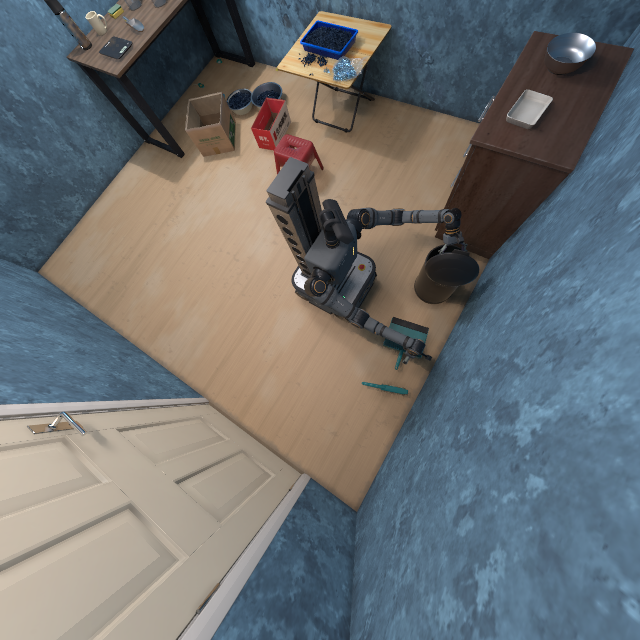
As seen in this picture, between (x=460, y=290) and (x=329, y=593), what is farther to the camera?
(x=460, y=290)

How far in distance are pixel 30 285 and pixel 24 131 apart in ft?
3.71

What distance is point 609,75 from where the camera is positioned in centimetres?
115.9

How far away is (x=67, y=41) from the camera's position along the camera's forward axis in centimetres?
194.0

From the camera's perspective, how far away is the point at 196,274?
2.16 m

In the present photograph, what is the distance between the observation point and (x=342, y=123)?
232.4 cm

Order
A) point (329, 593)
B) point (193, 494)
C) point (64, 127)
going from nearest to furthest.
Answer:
point (329, 593)
point (193, 494)
point (64, 127)

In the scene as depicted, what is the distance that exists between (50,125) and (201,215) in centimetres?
124.2

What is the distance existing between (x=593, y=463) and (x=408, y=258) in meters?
1.71

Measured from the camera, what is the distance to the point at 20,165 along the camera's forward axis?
203.2 cm

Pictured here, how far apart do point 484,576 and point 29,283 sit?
3.00 m

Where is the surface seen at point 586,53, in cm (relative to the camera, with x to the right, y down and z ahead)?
(115.6, -115.6, 116.0)

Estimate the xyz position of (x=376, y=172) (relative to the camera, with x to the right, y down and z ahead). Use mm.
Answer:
(452, -1180, 2140)

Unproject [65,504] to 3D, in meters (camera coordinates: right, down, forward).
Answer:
(-0.641, 0.465, 0.674)

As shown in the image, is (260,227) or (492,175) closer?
(492,175)

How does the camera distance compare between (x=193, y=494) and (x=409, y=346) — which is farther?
(x=409, y=346)

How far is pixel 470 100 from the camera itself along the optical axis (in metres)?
2.00

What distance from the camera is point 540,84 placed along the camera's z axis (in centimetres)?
120.1

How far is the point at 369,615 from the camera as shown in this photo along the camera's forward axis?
71.8 cm

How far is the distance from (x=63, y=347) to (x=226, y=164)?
6.283ft

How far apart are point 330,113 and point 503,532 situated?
292.4cm

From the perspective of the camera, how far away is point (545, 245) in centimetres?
93.7

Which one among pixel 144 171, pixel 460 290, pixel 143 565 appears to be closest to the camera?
pixel 143 565
